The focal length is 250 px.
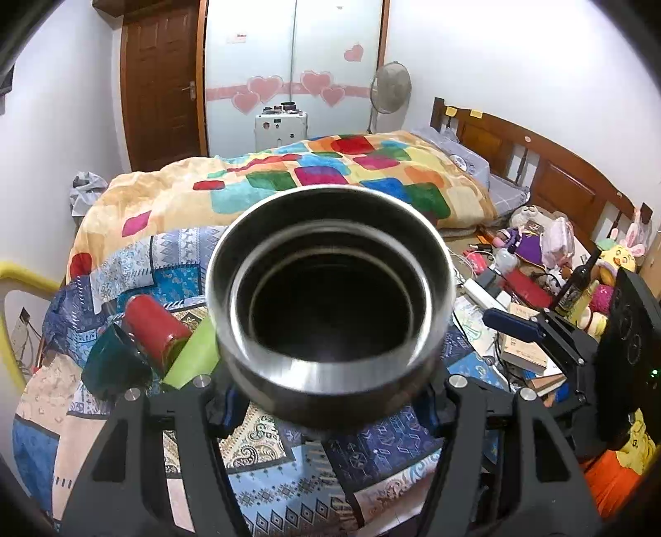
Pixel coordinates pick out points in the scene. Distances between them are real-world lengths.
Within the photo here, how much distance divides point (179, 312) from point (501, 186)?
1.40m

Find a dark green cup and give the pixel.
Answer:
[112,364]

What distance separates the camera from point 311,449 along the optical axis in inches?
7.95

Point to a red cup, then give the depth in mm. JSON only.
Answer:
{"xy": [155, 331], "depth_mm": 235}

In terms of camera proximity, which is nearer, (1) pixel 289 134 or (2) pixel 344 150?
(2) pixel 344 150

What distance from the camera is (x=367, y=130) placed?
2125 mm

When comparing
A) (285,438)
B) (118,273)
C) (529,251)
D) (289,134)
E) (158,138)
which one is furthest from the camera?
(158,138)

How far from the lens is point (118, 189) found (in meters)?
0.57

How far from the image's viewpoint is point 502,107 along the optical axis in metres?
0.94

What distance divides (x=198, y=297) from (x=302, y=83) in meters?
2.04

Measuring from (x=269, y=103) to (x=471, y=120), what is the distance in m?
1.51

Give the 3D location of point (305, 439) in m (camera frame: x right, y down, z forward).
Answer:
(-0.026, 0.173, 0.210)

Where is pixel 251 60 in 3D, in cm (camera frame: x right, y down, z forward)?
(-61.8, -159.9, 141.8)

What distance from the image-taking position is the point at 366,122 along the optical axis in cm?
207.6

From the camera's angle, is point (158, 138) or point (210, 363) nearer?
point (210, 363)

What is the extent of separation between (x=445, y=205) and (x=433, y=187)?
8.8 cm

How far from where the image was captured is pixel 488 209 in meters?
0.89

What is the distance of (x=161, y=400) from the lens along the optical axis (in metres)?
0.06

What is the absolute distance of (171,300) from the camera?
465 mm
